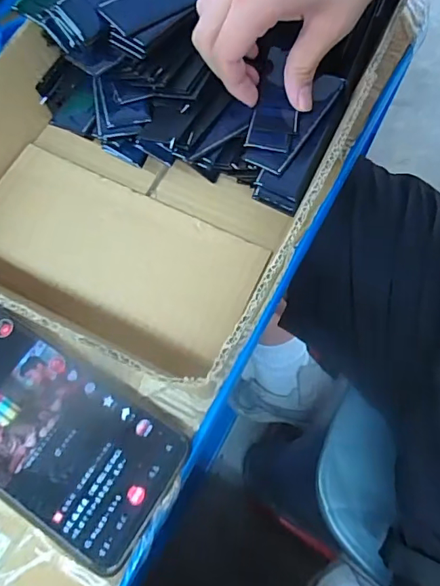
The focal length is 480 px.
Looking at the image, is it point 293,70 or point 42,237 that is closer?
point 293,70

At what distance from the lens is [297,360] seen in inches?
29.39

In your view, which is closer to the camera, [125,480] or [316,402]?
[125,480]

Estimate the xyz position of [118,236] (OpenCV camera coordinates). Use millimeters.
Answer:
(-68, -40, 331)

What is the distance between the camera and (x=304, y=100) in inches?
11.89

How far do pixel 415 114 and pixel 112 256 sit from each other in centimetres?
132.8

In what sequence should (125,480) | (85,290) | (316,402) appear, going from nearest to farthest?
(125,480) → (85,290) → (316,402)

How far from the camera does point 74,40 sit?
298 mm

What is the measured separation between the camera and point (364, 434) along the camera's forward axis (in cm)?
56.7

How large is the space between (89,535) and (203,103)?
25.8cm

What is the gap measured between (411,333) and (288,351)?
29.9cm

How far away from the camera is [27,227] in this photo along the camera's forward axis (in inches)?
13.23

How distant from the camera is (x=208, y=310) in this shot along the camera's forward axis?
318mm

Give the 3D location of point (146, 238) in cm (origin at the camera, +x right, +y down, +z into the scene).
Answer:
(-5.0, -3.9, 33.0)

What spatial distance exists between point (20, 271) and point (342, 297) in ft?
1.02

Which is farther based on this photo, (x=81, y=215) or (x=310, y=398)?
(x=310, y=398)

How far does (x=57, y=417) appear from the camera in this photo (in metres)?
0.30

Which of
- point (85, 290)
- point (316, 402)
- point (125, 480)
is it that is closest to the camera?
point (125, 480)

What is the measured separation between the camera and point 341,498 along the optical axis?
21.36 inches

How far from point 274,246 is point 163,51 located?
15.1cm

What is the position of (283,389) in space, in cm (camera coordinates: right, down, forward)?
(9.9, 14.1, 76.7)

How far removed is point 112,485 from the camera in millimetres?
286

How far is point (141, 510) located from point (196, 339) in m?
0.10
